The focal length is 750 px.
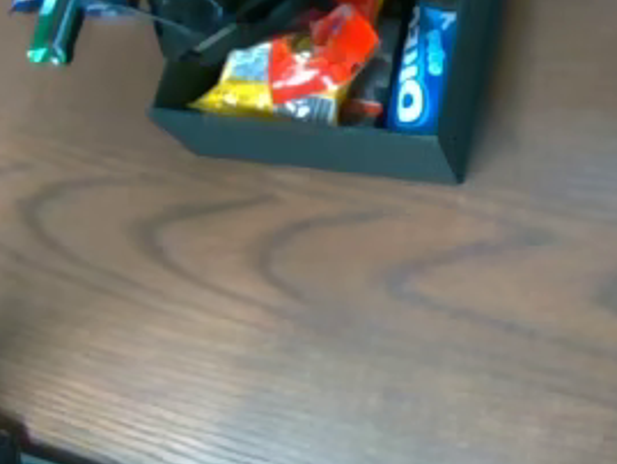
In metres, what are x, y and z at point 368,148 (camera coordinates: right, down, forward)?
(0.038, -0.052, 0.463)

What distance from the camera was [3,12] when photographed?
690 mm

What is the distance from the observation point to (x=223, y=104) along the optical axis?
52.3cm

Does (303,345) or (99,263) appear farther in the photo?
(99,263)

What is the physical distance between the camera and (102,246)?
0.573m

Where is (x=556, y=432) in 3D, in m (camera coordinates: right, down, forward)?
(0.144, 0.117, 0.423)

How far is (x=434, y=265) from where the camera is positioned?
478 mm

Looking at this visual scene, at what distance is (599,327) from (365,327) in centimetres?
14.5

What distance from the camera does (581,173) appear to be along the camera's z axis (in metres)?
0.462

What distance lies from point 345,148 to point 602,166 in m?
0.164

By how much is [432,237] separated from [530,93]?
120mm

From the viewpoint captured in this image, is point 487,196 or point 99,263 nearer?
point 487,196

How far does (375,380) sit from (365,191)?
0.128 metres

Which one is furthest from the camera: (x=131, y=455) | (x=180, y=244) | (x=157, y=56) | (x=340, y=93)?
(x=157, y=56)

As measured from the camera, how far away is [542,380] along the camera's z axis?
43.4 centimetres

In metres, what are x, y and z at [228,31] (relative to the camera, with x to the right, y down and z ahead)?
(-0.040, -0.102, 0.381)

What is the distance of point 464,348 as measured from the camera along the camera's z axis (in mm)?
456

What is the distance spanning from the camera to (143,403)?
1.714 ft

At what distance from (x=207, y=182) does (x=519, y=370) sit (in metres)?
0.262

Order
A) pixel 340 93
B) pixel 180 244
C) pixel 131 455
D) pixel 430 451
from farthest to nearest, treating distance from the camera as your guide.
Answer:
pixel 180 244 → pixel 131 455 → pixel 340 93 → pixel 430 451

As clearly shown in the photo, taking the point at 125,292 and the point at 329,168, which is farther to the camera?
the point at 125,292

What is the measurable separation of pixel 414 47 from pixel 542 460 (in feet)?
0.876

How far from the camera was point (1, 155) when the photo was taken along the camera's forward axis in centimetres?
63.7
